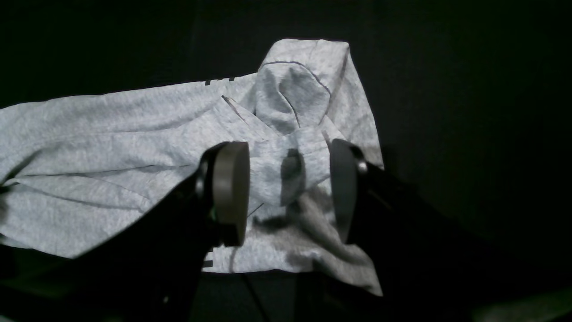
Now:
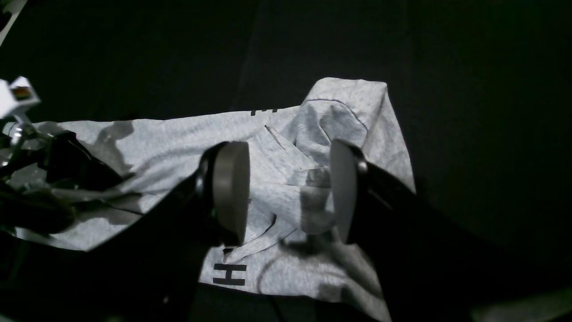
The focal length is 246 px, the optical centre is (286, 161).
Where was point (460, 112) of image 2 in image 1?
[423, 71]
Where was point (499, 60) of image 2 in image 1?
[459, 15]
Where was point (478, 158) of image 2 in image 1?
[440, 117]
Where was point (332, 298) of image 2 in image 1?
[304, 268]
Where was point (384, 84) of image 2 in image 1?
[346, 44]
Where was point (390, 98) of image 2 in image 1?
[352, 59]
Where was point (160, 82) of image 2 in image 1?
[96, 52]
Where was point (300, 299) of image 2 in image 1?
[271, 273]
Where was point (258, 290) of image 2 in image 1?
[230, 270]
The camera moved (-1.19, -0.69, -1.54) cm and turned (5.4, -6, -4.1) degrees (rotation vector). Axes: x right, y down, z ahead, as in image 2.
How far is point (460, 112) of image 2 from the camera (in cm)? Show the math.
Same point in image 1: (423, 71)
Lens distortion: small
Corrected for the turn = (423, 71) rotated by (-5.4, 6, 4.1) degrees = (460, 103)
Disparity in y = 103 - 112 = -9 px, too small to triangulate
Estimated depth ~ 26.8 cm
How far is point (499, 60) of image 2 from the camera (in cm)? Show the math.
Same point in image 1: (459, 15)
Lens distortion: small
Corrected for the turn = (459, 15) rotated by (-5.4, 6, 4.1) degrees = (500, 48)
Disparity in y = 48 - 60 = -12 px
Pixels from centre = 48 - 161 = -113 px
Depth = (focal length * move down - pixels from centre * move ahead) / disparity = (246 * (-0.69) - (-113) * (-1.54)) / (-12) = (-169.74 - 174.02) / (-12) = -343.76 / (-12) = 28.6 cm
